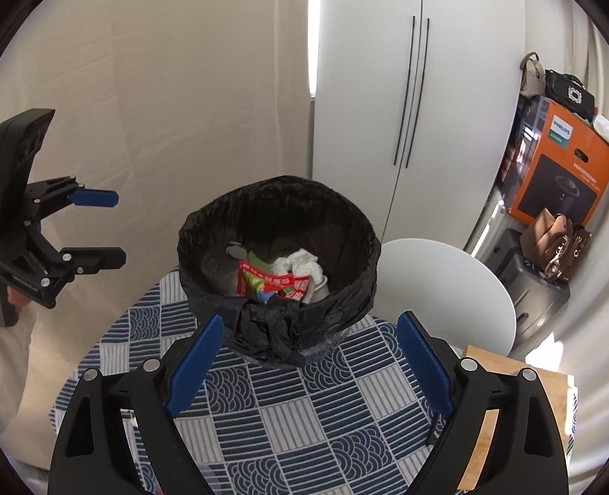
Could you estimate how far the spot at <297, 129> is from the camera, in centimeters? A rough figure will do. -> In camera coordinates, the spot at <297, 129> has a depth of 110cm.
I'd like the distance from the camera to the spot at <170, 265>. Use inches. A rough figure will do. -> The z-distance from the camera to the spot at <170, 265> is 28in.
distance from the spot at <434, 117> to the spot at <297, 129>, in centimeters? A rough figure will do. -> A string stretched from the spot at <434, 117> to the spot at <297, 129> would measure 67cm.
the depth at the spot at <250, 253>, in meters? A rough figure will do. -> The spot at <250, 253> is at a depth of 0.42m.
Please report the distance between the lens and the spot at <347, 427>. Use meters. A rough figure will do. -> From where the picture was taken, the spot at <347, 427> is about 0.27m away.
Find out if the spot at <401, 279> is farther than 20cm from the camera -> Yep
